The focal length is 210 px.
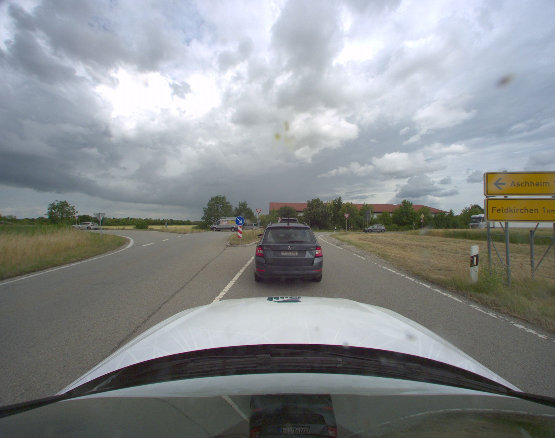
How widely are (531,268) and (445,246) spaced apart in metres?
7.01

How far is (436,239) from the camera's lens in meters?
20.7

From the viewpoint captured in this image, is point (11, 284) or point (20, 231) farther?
point (20, 231)

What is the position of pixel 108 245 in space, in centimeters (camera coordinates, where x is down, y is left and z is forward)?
(177, 1106, 1327)

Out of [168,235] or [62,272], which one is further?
[168,235]

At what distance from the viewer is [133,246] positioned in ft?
41.9

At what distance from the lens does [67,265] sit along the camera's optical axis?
24.0 ft

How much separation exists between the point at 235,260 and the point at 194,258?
75.2 inches

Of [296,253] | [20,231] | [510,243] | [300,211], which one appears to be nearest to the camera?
[296,253]

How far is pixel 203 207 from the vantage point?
51.5m

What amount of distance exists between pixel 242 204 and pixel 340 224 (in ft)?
103

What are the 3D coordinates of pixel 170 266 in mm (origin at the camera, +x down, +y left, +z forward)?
(1610, 3722, 6943)

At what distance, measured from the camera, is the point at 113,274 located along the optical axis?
6.04 meters

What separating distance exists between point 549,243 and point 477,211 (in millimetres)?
16957

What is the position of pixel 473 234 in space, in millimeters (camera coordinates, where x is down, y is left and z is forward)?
(1625, -19034, 20619)

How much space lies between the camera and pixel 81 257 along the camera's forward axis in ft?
29.0

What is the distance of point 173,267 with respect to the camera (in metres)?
6.76

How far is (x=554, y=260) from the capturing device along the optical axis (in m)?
8.93

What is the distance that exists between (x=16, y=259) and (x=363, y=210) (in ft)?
193

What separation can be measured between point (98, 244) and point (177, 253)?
361 inches

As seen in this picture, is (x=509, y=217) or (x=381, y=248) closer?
(x=509, y=217)

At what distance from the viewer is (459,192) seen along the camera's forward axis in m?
5.65

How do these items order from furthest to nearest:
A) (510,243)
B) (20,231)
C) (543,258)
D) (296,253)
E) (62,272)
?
(20,231), (510,243), (543,258), (62,272), (296,253)
